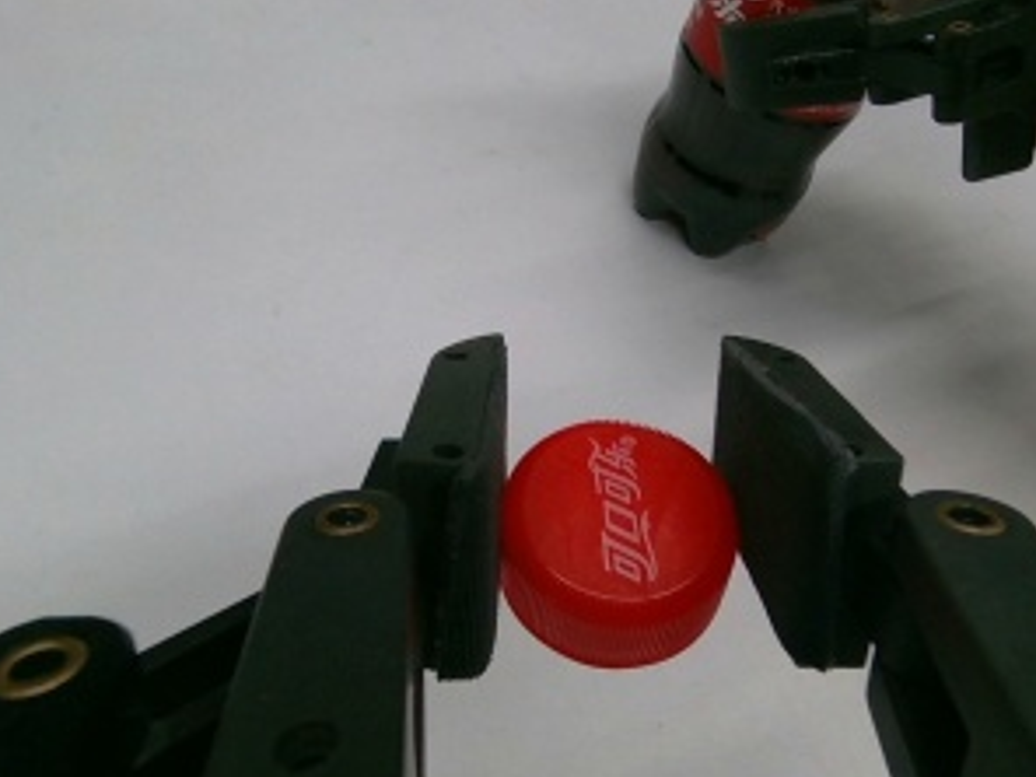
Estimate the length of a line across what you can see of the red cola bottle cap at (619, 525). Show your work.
Real size: about 3.1 cm
Opposite edges: (619, 421), (619, 666)
Apparent size = 666 - 421 = 245 px
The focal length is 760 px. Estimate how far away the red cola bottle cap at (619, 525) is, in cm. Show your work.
Distance from the camera = focal length * real size / apparent size = 760 * 3.1 / 245 = 9.6 cm
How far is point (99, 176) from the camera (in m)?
0.230
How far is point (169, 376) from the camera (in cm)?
20.4
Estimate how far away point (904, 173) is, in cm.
33.5
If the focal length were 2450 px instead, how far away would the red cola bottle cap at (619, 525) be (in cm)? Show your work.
Distance from the camera = focal length * real size / apparent size = 2450 * 3.1 / 245 = 31.0 cm
